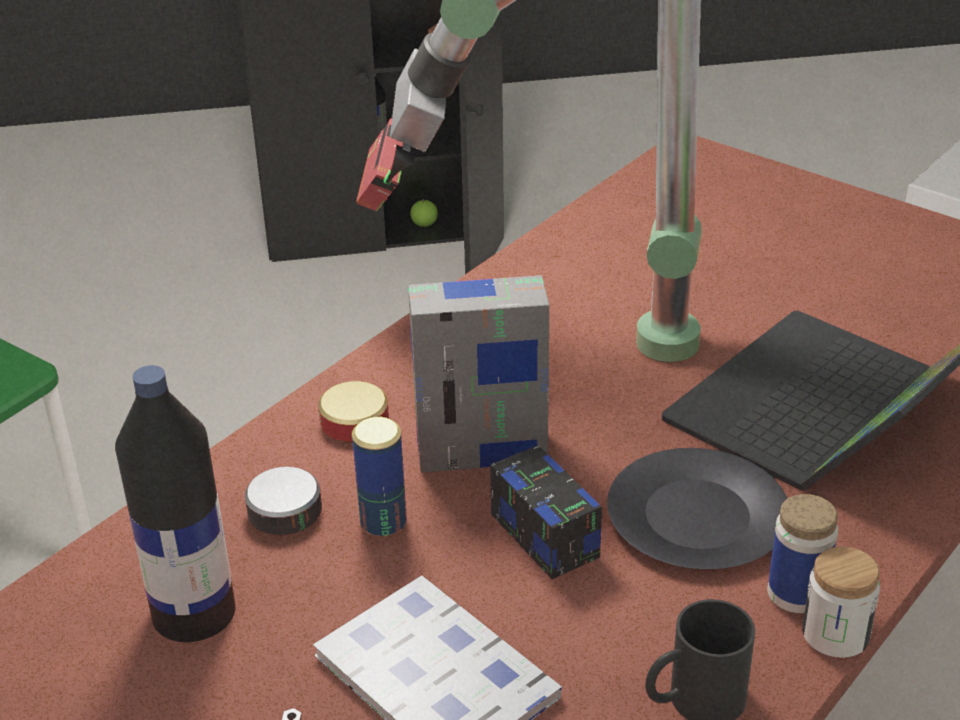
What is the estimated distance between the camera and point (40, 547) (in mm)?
2806

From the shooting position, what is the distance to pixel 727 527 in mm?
1611

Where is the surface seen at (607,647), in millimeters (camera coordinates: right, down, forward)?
(130, 293, 1475)

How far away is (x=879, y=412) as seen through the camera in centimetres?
176.1

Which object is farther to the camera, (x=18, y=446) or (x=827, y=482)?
(x=18, y=446)

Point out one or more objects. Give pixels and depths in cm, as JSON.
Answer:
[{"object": "mug", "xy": [704, 673], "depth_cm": 135.1}, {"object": "box", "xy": [479, 370], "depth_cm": 162.5}]

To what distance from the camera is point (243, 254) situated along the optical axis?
3674 mm

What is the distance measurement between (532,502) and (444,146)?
216.0 centimetres

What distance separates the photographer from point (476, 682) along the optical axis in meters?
1.42

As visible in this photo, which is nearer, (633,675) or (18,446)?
(633,675)

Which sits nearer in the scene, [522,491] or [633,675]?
[633,675]

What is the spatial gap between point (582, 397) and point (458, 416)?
22.0cm

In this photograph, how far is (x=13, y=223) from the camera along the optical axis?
3.82m

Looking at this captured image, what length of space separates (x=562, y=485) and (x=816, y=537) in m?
0.28

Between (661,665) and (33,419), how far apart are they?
2.12 m

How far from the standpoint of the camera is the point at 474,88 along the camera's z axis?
323.5 cm

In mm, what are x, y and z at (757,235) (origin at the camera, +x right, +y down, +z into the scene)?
(408, -183, 2127)

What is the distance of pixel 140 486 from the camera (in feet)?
4.50
